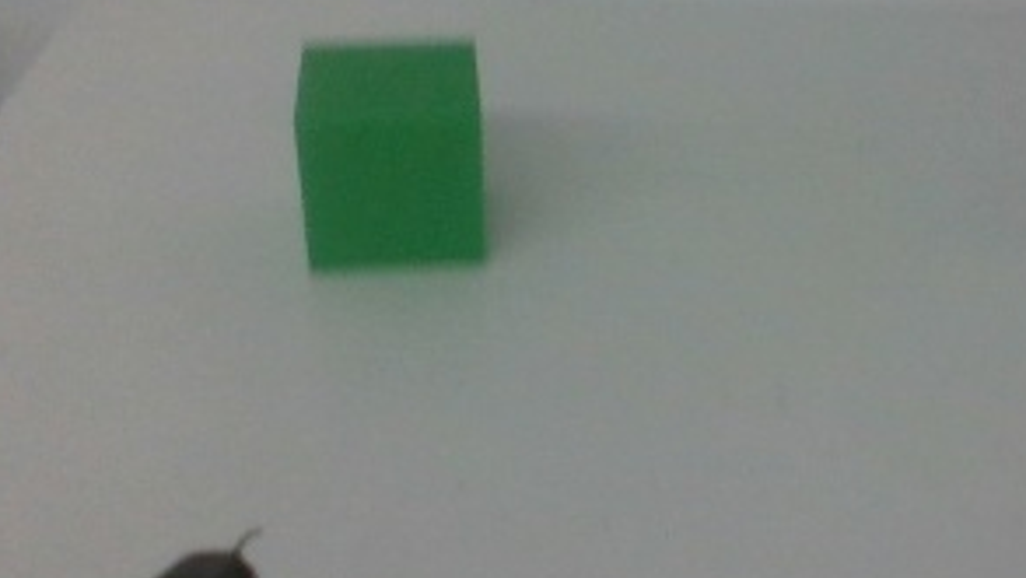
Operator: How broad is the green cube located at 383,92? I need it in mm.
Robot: ~49 mm.
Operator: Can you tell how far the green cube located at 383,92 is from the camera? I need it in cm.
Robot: ~44.0 cm.
